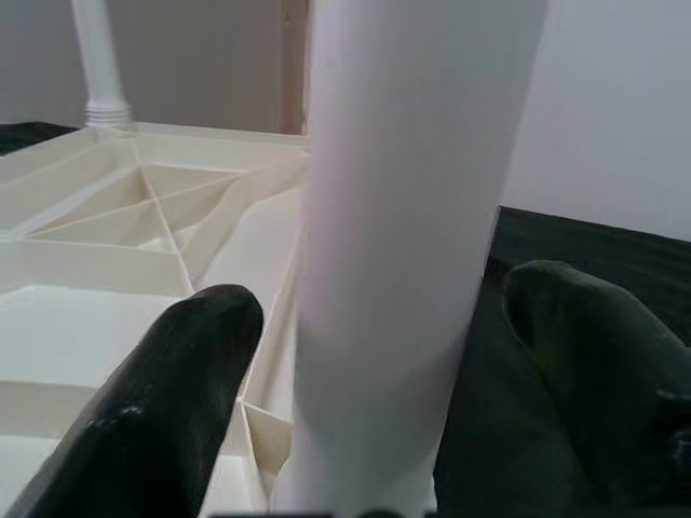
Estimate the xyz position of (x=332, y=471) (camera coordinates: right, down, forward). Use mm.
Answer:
(-3, 50, 99)

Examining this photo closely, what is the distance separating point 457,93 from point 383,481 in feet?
0.27

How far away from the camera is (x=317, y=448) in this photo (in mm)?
99

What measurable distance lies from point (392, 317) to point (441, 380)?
0.02 meters

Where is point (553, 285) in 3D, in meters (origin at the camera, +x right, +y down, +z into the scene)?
(0.041, 0.006, 0.086)

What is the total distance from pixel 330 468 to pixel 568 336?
2.35 inches

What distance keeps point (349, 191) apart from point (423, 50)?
0.03 m

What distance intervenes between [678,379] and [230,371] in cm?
7.0

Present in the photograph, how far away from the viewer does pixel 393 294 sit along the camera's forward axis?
7.9 centimetres

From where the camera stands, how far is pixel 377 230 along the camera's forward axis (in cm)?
7.7

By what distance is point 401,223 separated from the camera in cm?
7.7

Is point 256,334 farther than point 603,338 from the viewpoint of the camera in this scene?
Yes

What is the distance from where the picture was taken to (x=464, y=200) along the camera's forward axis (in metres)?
0.08

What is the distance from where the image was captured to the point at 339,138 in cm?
7.7

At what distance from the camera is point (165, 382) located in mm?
62

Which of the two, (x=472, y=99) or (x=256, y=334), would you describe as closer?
(x=472, y=99)

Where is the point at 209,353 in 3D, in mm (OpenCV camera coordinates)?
(-23, 17, 74)

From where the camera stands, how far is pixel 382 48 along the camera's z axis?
0.221 ft

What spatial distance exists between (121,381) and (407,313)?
4.8cm

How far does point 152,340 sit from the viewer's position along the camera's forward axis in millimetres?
71
